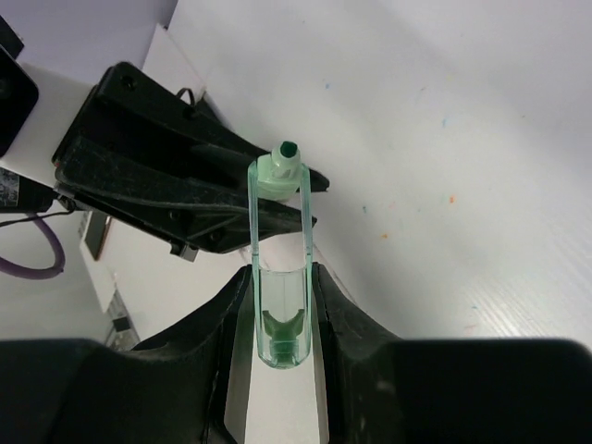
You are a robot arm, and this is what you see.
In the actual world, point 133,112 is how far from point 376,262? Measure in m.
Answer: 0.245 m.
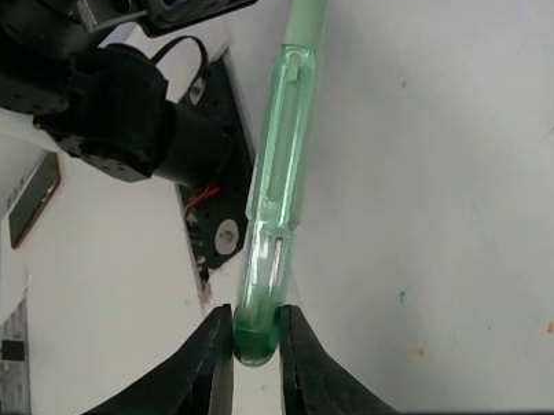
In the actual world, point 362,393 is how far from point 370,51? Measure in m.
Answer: 0.329 m.
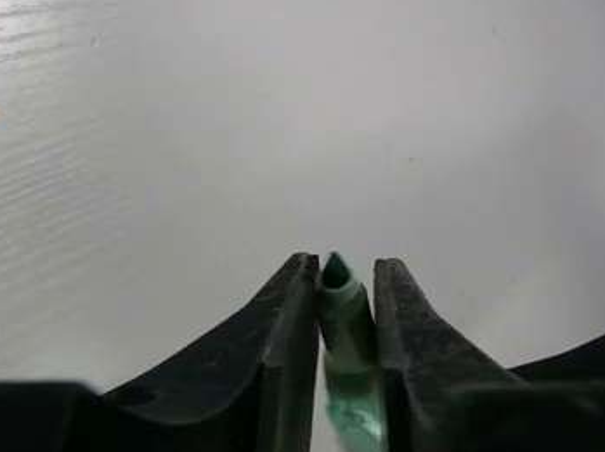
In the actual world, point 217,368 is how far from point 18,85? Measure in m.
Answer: 0.124 m.
